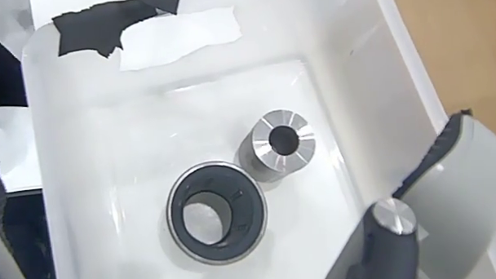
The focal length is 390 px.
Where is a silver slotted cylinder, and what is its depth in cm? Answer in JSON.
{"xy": [276, 148], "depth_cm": 23.1}
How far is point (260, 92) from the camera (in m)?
0.29
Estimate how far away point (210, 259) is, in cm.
18.9
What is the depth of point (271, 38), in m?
0.27
